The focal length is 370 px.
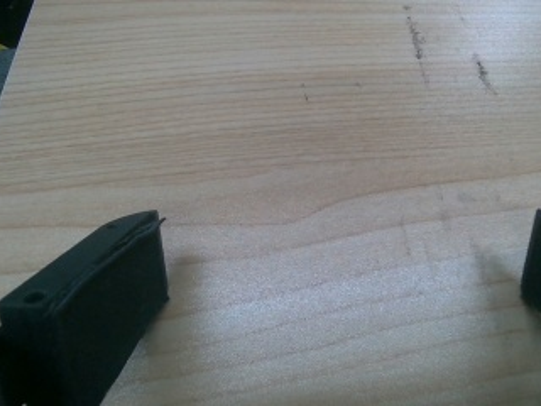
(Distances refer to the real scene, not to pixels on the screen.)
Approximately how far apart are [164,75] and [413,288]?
110mm

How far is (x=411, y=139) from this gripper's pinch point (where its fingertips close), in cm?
3.8

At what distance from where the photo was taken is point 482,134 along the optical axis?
113 mm

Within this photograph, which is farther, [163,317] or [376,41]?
[376,41]

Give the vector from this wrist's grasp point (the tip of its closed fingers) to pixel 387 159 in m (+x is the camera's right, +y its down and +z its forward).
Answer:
(0.017, -0.021, 0.000)

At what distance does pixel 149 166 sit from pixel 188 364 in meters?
0.06

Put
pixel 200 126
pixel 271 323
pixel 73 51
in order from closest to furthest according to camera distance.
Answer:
pixel 271 323 < pixel 200 126 < pixel 73 51

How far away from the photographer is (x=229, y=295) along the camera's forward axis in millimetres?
98

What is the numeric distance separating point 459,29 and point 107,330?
0.496 feet

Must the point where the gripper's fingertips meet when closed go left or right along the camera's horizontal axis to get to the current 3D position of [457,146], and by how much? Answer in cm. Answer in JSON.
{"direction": "right", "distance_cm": 4.0}

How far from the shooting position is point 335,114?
0.12 metres

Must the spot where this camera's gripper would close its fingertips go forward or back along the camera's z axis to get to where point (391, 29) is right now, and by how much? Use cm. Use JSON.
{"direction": "forward", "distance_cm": 2.5}

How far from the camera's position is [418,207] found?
0.10 metres

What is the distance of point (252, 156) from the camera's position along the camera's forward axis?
4.62 inches

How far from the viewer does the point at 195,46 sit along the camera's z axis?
0.463ft

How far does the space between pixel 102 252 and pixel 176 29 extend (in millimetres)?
109

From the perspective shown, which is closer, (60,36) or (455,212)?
(455,212)

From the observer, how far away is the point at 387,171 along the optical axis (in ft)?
0.36

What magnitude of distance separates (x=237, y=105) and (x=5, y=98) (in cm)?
8.2

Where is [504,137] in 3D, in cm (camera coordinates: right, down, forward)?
(7.6, -2.1, 11.2)

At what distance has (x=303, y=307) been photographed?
0.10 meters

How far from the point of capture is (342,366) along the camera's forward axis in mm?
88

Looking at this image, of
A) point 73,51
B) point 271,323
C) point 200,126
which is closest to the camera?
point 271,323

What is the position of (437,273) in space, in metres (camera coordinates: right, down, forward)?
(0.045, 0.019, 0.095)

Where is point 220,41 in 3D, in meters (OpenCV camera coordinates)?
(-0.019, -0.061, 0.141)

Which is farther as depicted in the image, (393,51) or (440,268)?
(393,51)

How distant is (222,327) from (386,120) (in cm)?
8.1
